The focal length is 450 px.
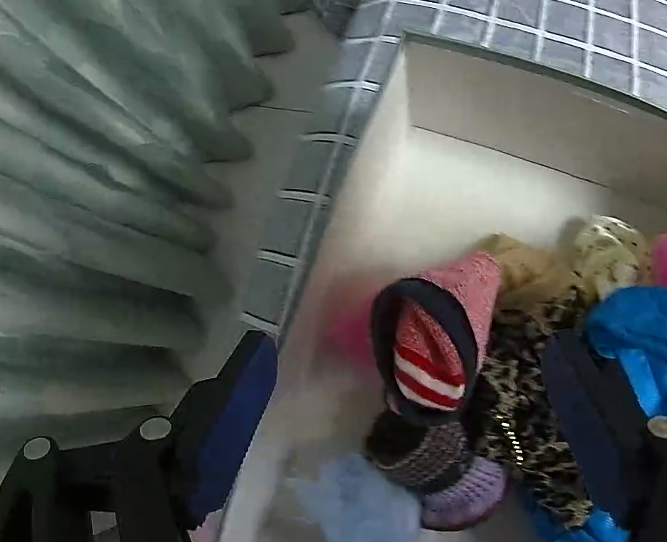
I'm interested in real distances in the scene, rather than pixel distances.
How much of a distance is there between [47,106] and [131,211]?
9.05 inches

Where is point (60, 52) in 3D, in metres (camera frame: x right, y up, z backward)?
(-0.352, 0.250, -0.429)

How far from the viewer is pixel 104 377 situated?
63.9 centimetres

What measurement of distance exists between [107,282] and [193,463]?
62.6 cm

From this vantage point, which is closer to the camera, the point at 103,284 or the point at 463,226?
the point at 463,226

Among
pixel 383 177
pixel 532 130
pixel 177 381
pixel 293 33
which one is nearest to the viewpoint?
pixel 532 130

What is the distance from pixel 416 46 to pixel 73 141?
0.50 m

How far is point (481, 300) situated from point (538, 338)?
30 millimetres

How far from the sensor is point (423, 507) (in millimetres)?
203

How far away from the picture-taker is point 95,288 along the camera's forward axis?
58.3cm

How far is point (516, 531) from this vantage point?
21.8cm

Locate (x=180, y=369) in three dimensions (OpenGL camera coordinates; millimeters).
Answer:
(-322, -207, -879)

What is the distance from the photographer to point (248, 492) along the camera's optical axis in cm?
19.2

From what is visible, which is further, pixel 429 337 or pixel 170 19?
pixel 170 19

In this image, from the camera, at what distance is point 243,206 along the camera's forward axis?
0.91 m

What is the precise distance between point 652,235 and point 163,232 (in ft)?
2.36

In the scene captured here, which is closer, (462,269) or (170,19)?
(462,269)

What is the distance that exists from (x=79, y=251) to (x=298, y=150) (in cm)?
36.6

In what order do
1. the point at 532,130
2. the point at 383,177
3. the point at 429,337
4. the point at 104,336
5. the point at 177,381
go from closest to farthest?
the point at 429,337 → the point at 532,130 → the point at 383,177 → the point at 104,336 → the point at 177,381

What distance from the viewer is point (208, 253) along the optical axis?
903 millimetres

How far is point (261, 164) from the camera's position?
3.014 feet

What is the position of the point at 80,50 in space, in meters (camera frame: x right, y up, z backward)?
(-0.342, 0.265, -0.459)

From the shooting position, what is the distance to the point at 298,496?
0.21 m
